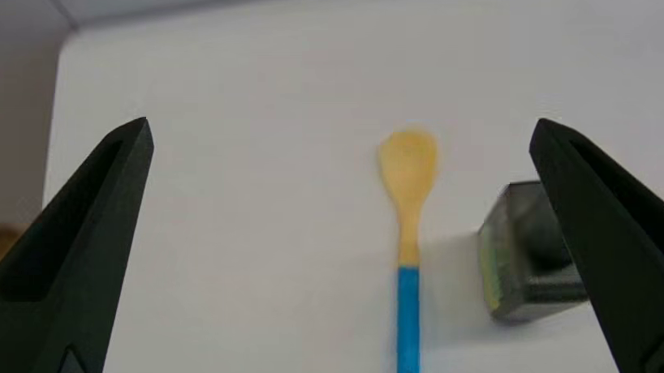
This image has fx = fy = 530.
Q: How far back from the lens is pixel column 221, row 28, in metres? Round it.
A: 0.47 metres
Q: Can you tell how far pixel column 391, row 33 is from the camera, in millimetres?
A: 449 millimetres
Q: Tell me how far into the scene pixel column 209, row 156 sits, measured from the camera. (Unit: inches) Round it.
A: 17 inches
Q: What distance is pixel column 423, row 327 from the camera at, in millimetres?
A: 363 millimetres
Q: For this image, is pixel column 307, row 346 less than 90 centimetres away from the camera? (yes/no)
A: yes
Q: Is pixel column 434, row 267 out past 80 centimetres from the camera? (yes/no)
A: no
